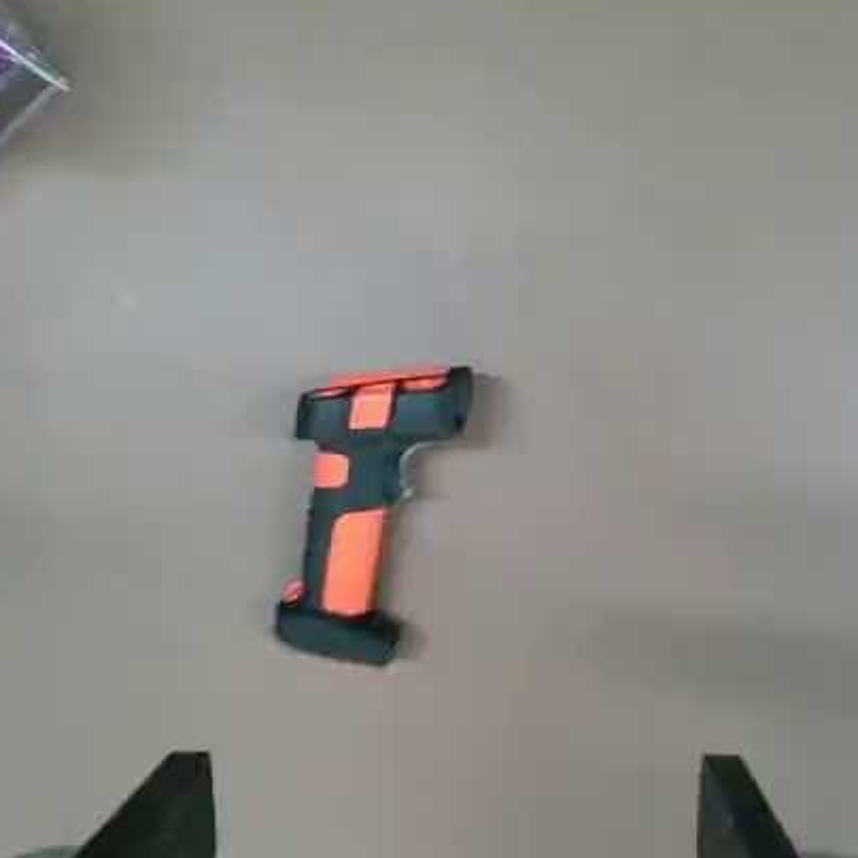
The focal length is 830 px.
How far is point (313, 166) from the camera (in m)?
0.51
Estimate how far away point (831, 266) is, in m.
0.50
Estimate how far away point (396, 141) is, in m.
0.51
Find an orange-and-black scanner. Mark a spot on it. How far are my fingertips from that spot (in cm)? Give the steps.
Where the fingertips would meet: at (461, 767), depth ≈ 15.6 cm
Orange-and-black scanner: at (366, 419), depth ≈ 46.3 cm
Ahead = object depth - fingertip depth = 46.3 - 15.6 = 30.7 cm
Right of the fingertips ≈ -6.9 cm
Down from the fingertips ≈ -9.6 cm
Total distance = √(ahead² + right² + down²) = √(30.7² + (-6.9)² + (-9.6)²) = 32.9 cm
